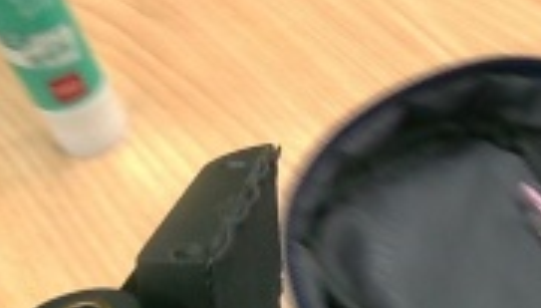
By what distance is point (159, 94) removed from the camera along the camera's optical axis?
0.894 ft

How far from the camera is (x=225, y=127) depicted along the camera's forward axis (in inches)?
9.97

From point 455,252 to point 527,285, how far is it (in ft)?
0.074

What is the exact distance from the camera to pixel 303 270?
0.502 feet

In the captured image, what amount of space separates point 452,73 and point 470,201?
0.132ft

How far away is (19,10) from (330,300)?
0.418 feet

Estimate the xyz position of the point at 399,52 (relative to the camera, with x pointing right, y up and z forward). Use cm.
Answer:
(5.3, 4.2, 26.3)

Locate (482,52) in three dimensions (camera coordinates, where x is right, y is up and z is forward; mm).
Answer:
(86, 42, 254)

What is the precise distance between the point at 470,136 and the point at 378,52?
70 millimetres

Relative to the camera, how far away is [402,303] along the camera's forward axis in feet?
0.550

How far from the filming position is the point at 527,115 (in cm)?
20.2

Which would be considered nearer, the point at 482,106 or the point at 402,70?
the point at 482,106

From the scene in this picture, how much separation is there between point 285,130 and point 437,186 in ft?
0.228

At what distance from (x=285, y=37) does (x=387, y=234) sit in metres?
0.126

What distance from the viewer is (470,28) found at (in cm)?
26.5

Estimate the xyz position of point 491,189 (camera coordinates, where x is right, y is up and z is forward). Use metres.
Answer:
(0.070, -0.011, 0.197)

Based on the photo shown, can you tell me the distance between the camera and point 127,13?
313 mm

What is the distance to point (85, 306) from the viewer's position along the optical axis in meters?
0.072

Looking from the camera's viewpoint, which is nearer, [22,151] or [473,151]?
[473,151]

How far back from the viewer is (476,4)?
27.5 cm
